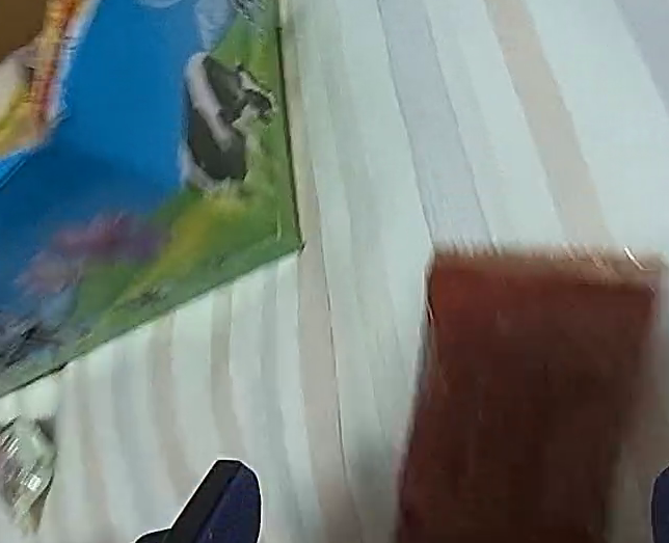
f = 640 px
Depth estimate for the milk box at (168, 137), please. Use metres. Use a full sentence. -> Along the camera's viewing axis, the milk box at (168, 137) is 0.190 m out.
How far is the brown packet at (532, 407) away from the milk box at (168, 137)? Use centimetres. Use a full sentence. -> Measured point to point, the brown packet at (532, 407) and the milk box at (168, 137) are 13.6 cm apart.
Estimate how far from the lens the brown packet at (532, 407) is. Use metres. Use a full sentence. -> Measured from the camera, the brown packet at (532, 407) is 0.175 m away.
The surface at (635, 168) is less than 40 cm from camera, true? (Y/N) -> Y
